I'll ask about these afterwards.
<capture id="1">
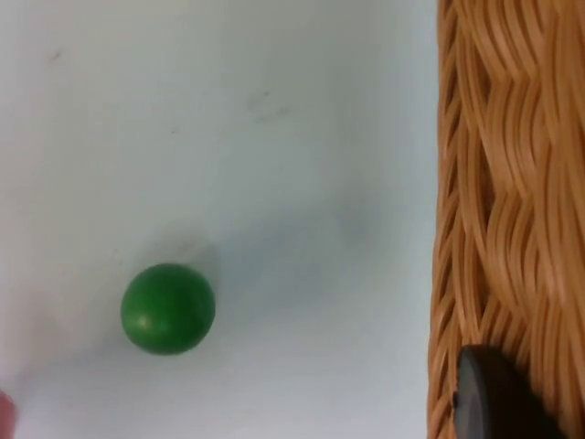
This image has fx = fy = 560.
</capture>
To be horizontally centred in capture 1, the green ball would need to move right.
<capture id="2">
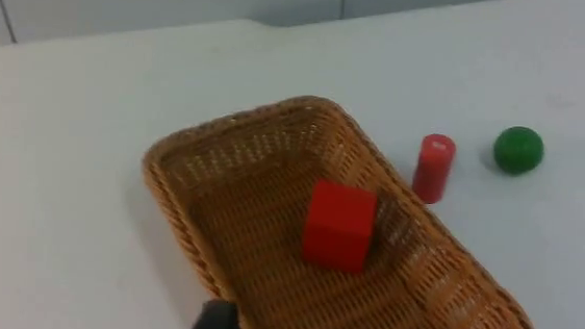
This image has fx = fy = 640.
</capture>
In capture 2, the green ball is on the right.
